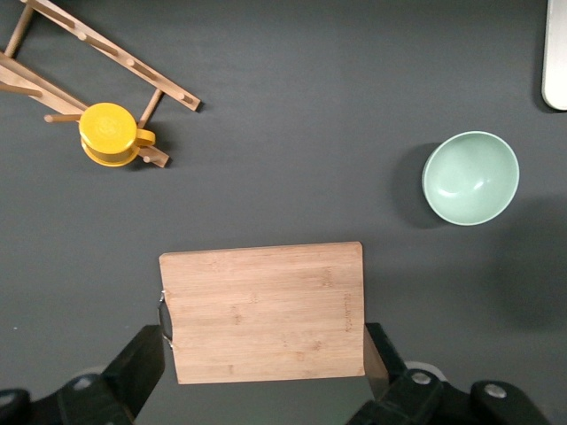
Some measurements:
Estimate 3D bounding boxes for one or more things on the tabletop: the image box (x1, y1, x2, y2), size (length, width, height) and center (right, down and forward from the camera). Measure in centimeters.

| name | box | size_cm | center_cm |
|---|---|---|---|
| light green bowl | [422, 131, 519, 226] | [12.9, 12.3, 4.8] | [27.6, -5.1, 51.3] |

